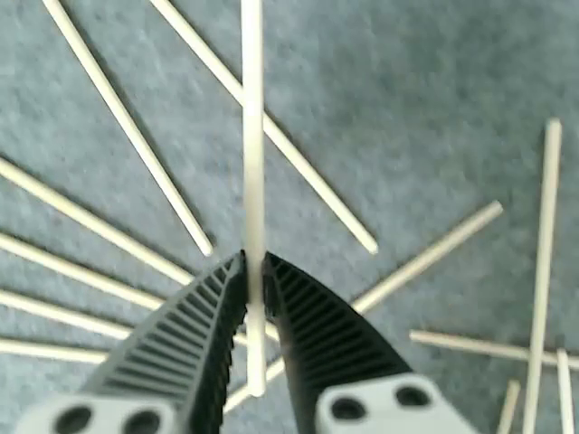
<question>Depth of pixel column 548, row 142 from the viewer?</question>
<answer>The estimated depth of pixel column 548, row 142 from the camera is 7.3 in.</answer>
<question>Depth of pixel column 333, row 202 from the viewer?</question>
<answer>The estimated depth of pixel column 333, row 202 from the camera is 7.7 in.</answer>
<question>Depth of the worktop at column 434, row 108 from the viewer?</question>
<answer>The estimated depth of the worktop at column 434, row 108 from the camera is 7.2 in.</answer>
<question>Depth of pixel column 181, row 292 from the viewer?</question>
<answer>The estimated depth of pixel column 181, row 292 from the camera is 4.2 in.</answer>
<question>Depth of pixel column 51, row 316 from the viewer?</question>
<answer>The estimated depth of pixel column 51, row 316 from the camera is 8.8 in.</answer>
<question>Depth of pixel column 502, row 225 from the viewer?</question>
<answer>The estimated depth of pixel column 502, row 225 from the camera is 7.9 in.</answer>
